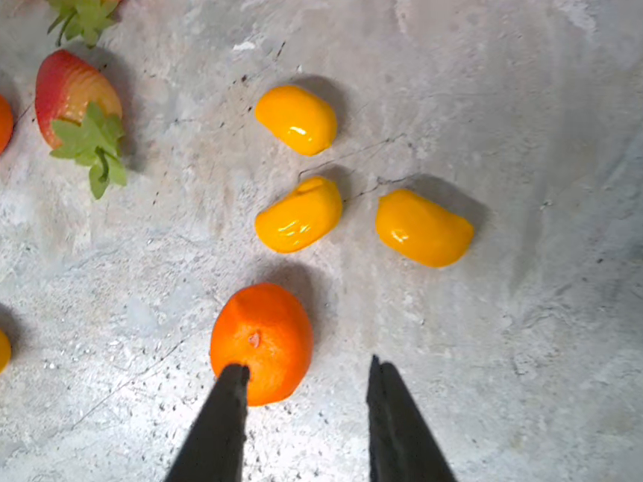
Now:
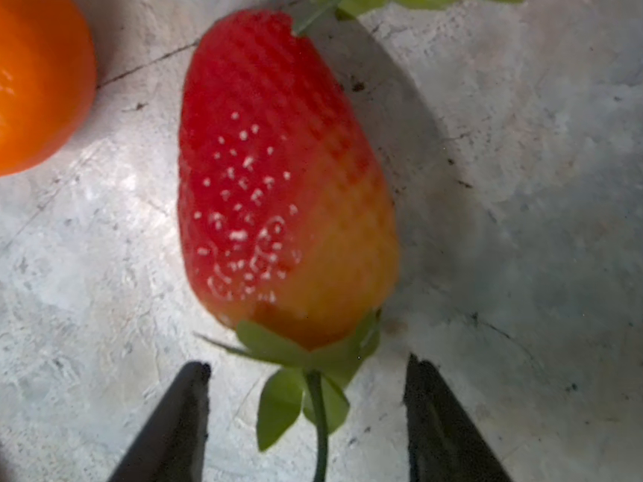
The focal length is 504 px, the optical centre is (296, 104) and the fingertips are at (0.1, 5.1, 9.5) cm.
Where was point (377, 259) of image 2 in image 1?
[106, 99]
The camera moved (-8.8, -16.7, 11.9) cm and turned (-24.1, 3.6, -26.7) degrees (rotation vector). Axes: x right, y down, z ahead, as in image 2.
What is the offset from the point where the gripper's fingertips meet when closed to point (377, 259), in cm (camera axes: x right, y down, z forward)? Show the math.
Match in image 1: (106, 99)
Lens distortion: small
With the camera's turn undone = (106, 99) rotated by (24.1, -3.6, 26.7) degrees = (121, -237)
Shift in y = -237 - 259 = -496 px
Pixels from centre = -237 - 104 = -341 px
Depth = (focal length * move down - pixels from centre * move ahead) / shift = (504 * (-16.7) - (-341) * 11.9) / (-496) = (-8416.8 - (-4057.9)) / (-496) = -4358.9 / (-496) = 8.8 cm
Right of the camera: about 1.4 cm
Down from the camera: about 2.5 cm
Offset = (right, down, depth) - fingertips = (1.4, 2.5, 8.8) - (0.1, 5.1, 9.5) = (1.3, -2.6, -0.7) cm
If I closed now, would that point be between the fingertips? no
